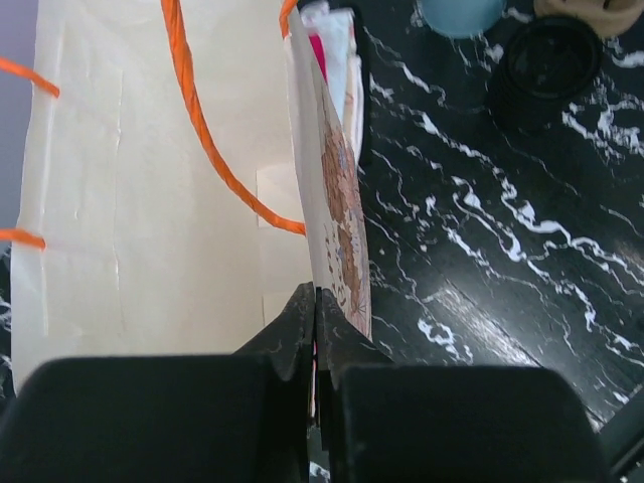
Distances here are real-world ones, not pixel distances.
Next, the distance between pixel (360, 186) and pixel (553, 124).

9.4 inches

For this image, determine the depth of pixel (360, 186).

19.4 inches

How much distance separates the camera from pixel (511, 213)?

17.8 inches

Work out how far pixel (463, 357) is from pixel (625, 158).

11.4 inches

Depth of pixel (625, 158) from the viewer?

17.2 inches

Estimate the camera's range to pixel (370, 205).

19.2 inches

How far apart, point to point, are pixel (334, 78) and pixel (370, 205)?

6.3 inches

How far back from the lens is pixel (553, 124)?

18.0 inches

